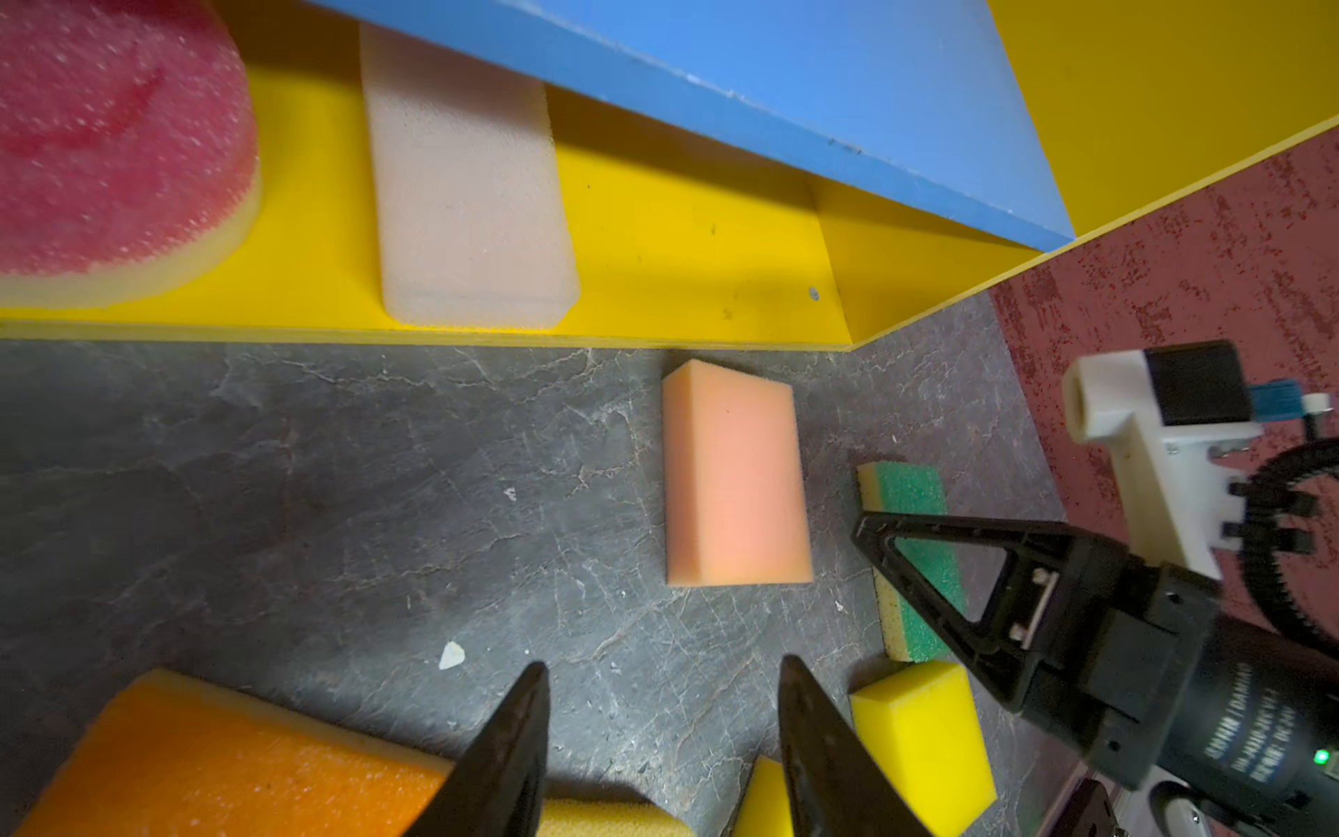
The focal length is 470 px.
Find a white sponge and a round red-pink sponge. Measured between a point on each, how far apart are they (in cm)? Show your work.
White sponge: pixel (476, 242), depth ≈ 17.9 cm
Round red-pink sponge: pixel (127, 120), depth ≈ 12.3 cm
Difference across the image ≈ 7.0 cm
Depth difference = 17.9 - 12.3 = 5.6 cm
Total distance = sqrt(difference across the image^2 + depth difference^2) = sqrt(7.0^2 + 5.6^2) = 9.0 cm
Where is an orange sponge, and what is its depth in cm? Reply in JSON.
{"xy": [736, 524], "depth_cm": 22.4}
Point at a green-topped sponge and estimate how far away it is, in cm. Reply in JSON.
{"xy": [899, 486], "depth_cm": 31.8}
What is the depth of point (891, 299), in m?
0.319
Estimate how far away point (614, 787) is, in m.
0.192
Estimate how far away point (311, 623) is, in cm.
15.6
